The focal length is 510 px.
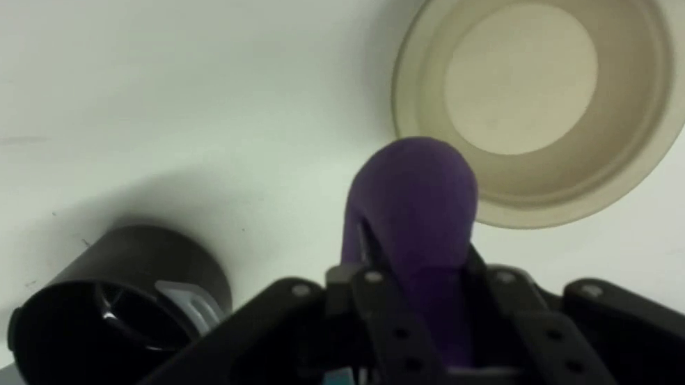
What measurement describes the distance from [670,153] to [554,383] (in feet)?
0.997

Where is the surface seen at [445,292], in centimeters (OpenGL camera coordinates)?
(2.8, -2.7, -14.0)

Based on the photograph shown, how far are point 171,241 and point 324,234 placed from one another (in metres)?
0.101

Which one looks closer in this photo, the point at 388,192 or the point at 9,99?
the point at 388,192

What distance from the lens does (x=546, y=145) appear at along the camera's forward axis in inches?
12.67

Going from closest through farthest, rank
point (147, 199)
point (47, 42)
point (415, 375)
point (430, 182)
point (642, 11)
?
1. point (415, 375)
2. point (430, 182)
3. point (642, 11)
4. point (47, 42)
5. point (147, 199)

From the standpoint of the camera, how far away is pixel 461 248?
0.477ft

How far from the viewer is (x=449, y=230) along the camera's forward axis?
0.150m

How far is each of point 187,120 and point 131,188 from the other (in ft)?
0.207

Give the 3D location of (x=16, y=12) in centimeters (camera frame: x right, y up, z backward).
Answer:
(-19.2, 10.6, -29.0)

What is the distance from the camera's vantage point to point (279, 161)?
12.92 inches

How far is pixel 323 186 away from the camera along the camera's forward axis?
13.20 inches

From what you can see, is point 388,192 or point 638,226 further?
point 638,226

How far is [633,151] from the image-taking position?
11.54 inches

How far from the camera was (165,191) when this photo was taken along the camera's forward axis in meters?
0.334

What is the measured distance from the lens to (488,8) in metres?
0.292

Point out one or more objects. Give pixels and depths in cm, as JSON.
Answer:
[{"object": "beige plate", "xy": [520, 79], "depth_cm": 30.8}, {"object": "purple plush toy", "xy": [408, 195], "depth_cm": 15.4}]

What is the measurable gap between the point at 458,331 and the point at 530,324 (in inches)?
1.36
